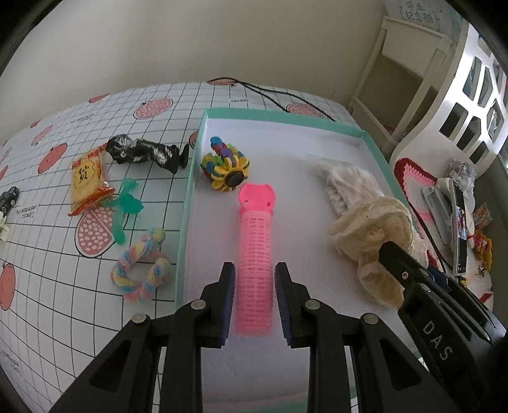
> What's the actual width across the pink hair roller (millimeters)?
20
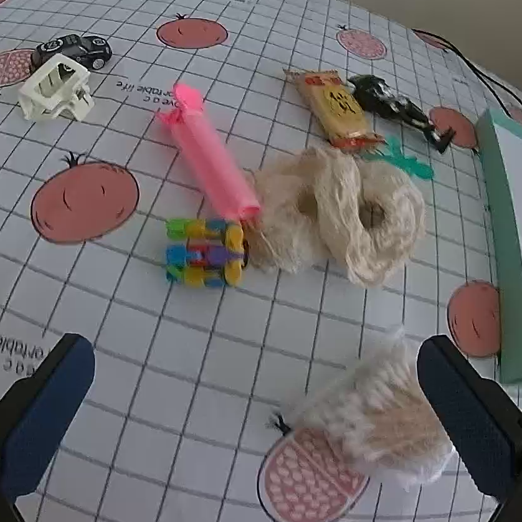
> What's the actual width across the multicoloured block toy seen at column 208, row 253 (millimeters)?
41
